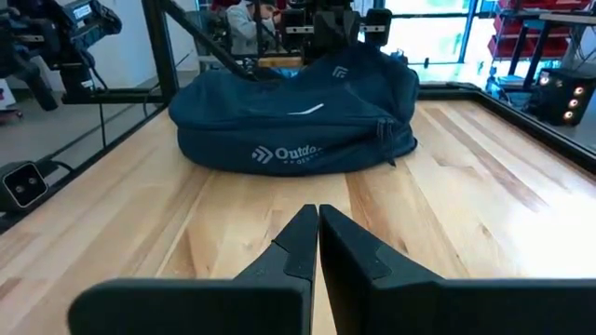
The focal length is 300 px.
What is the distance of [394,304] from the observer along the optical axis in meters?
0.046

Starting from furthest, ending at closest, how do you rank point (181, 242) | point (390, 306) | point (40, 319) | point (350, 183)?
point (350, 183)
point (181, 242)
point (40, 319)
point (390, 306)

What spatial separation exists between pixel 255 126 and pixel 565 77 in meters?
3.781

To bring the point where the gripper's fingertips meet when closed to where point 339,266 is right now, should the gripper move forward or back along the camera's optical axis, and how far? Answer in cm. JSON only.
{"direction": "back", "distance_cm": 3.4}

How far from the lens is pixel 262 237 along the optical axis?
0.317 metres

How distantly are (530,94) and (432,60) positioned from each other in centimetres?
127.9

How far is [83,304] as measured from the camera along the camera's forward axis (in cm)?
3.4

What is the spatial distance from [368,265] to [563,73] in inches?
157.30

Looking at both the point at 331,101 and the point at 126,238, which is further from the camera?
the point at 331,101

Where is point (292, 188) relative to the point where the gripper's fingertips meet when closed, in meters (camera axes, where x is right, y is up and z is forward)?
(-0.016, -0.008, 0.285)

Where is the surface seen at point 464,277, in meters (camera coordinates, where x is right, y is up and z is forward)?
(0.148, -0.097, 0.266)

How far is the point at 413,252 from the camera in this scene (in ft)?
0.958

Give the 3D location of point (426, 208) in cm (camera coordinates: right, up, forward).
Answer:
(14.9, -4.8, 34.9)

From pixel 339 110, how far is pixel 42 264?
0.381 meters

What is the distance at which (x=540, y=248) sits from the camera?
0.291 meters

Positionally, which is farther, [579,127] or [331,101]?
[579,127]

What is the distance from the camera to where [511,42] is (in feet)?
11.159

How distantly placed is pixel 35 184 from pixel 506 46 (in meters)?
4.335

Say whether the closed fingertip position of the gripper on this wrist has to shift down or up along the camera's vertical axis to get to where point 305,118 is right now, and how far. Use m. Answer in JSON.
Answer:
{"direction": "up", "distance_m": 0.083}

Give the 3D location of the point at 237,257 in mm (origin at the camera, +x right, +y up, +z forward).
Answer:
(-58, -87, 294)

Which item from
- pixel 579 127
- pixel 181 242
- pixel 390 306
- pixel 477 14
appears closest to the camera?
pixel 390 306

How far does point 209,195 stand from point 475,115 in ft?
1.760

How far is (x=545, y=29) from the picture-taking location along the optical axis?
3.155 m

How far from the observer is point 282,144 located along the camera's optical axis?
0.394 metres

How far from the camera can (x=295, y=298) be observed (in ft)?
0.112

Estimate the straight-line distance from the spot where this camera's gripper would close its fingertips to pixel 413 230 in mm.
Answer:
243

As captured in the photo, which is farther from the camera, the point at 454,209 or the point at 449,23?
the point at 449,23
